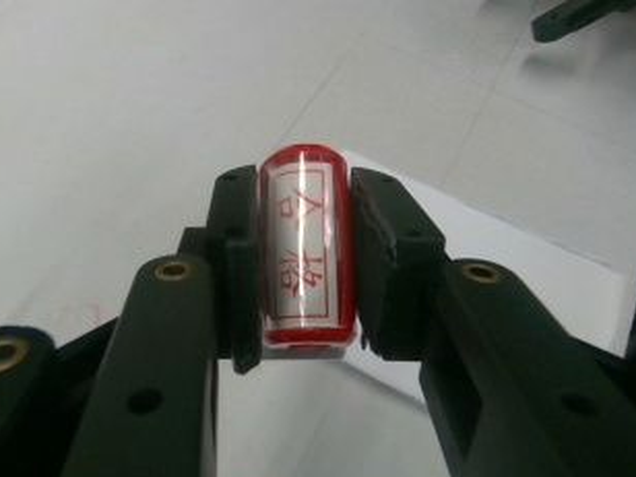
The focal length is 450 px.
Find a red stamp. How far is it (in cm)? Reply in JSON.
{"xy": [304, 252], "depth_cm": 10.3}
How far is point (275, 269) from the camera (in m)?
0.103
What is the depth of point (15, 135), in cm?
25.7
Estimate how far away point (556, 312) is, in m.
0.215
